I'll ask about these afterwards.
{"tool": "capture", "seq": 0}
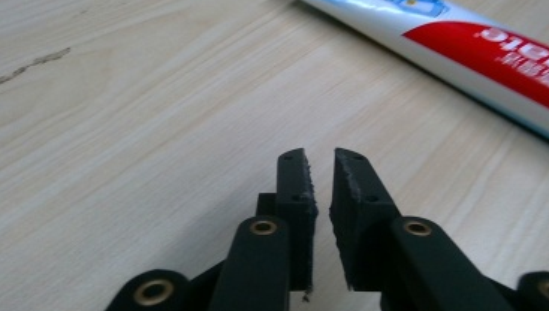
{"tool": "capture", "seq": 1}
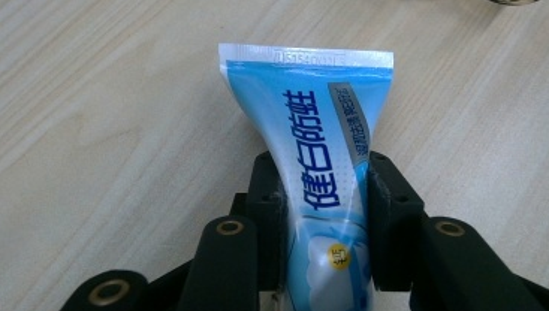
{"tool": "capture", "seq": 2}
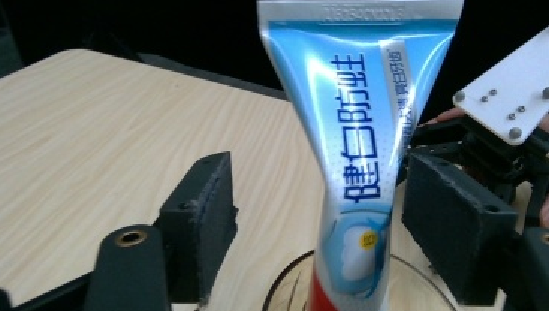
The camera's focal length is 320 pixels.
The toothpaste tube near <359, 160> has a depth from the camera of 0.083 m.
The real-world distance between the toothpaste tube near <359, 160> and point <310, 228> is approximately 0.196 m.
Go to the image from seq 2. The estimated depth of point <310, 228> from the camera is 0.270 m.
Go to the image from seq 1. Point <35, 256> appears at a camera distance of 0.116 m.
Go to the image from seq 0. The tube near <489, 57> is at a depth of 0.148 m.
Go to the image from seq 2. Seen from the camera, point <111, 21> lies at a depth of 1.370 m.
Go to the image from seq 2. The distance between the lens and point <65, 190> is 0.266 m.
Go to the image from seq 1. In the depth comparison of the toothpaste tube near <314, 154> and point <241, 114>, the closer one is the toothpaste tube near <314, 154>.
